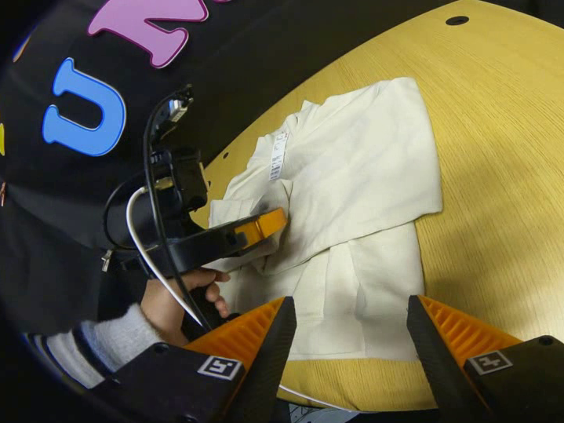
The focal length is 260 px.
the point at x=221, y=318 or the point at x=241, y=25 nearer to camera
the point at x=221, y=318
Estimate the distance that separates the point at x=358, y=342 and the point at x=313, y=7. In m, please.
~0.668 m
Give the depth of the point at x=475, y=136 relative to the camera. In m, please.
~0.201 m
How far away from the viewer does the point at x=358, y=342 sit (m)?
~0.215 m
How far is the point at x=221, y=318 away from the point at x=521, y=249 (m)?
~0.301 m
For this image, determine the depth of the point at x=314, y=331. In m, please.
~0.264 m
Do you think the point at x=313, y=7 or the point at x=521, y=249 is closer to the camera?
the point at x=521, y=249
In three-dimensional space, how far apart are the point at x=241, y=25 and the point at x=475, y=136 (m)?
~0.517 m
